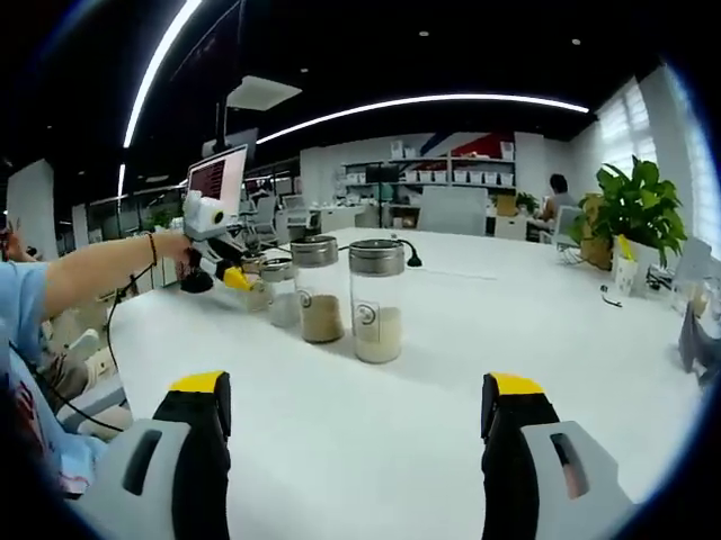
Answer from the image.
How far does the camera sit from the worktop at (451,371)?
8.5 in.
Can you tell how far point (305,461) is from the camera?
4.9 in.
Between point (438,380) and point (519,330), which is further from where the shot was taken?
Point (519,330).
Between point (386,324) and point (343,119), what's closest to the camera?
Point (386,324).
